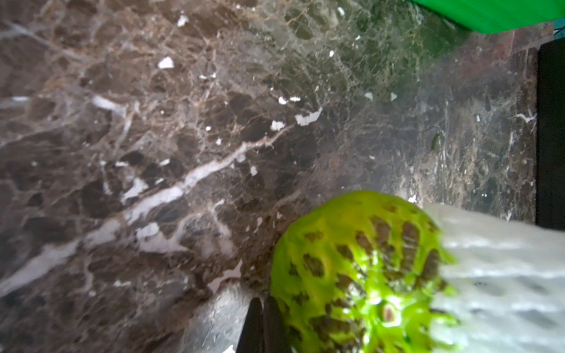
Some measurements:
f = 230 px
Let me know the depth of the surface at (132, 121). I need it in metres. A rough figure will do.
0.09
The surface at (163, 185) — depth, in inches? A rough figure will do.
4
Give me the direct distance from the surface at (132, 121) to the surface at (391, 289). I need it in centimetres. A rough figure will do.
11
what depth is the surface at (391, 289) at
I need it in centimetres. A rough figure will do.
8
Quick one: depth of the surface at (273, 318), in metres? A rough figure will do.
0.08
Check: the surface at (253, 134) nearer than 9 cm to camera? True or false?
False
